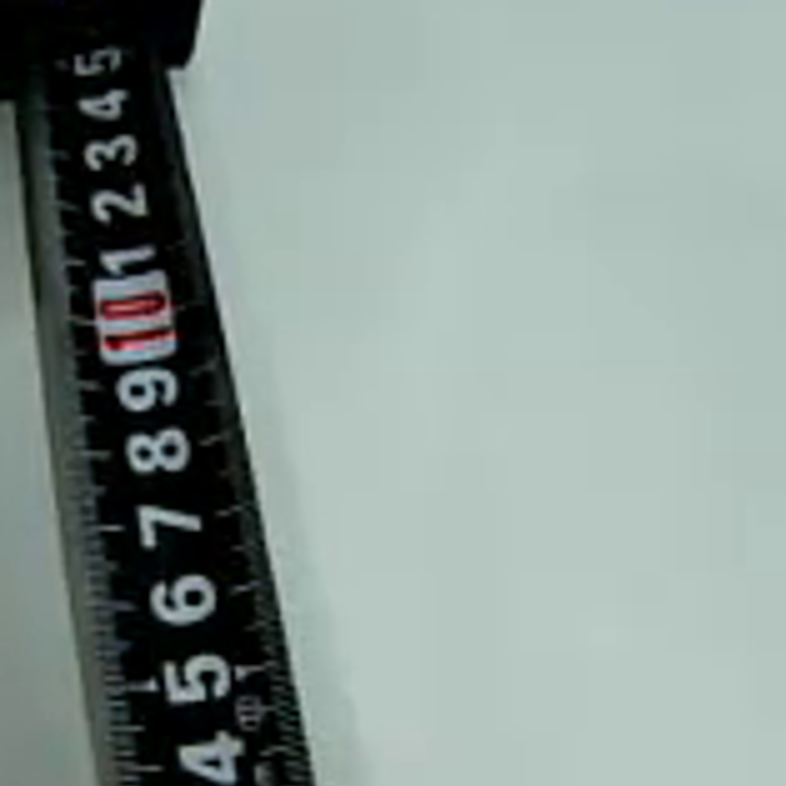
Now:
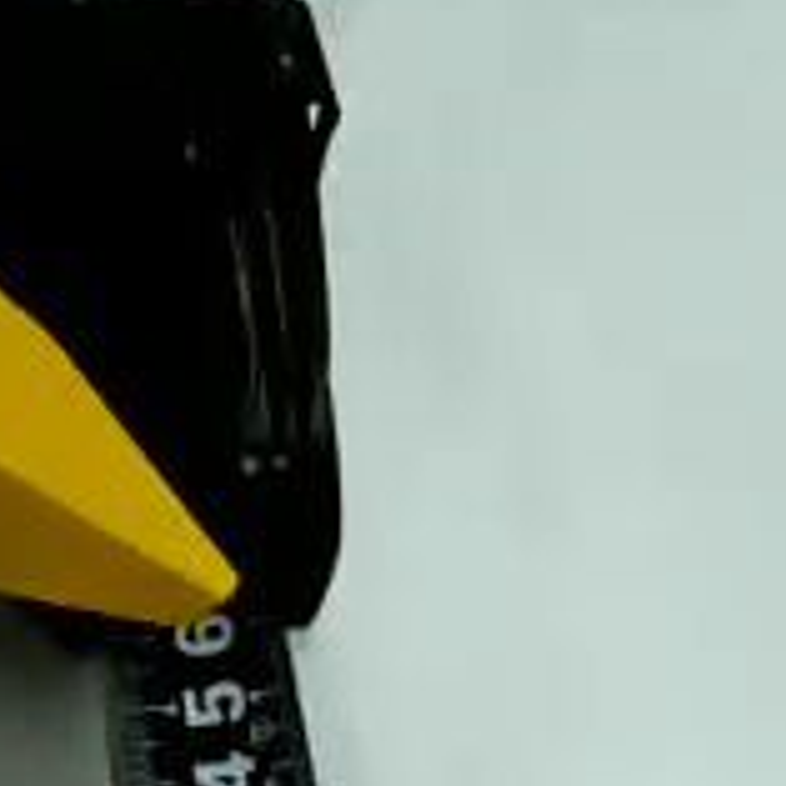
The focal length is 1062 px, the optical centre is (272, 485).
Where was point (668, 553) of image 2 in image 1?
[518, 42]
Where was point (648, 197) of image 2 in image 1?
out of view
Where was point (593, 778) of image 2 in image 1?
[454, 200]
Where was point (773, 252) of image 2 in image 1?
out of view
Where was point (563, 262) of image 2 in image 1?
out of view
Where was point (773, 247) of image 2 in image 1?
out of view
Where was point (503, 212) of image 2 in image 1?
out of view
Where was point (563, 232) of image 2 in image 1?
out of view
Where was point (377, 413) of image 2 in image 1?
out of view
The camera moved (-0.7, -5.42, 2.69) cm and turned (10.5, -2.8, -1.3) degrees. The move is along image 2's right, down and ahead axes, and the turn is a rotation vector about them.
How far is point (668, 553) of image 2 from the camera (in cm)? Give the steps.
Match in image 1: (518, 42)
Lens distortion: too large to triangulate
Estimated depth ~ 15.2 cm
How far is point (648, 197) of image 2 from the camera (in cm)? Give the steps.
Match in image 1: out of view, so can't triangulate
Estimated depth ~ 18.4 cm
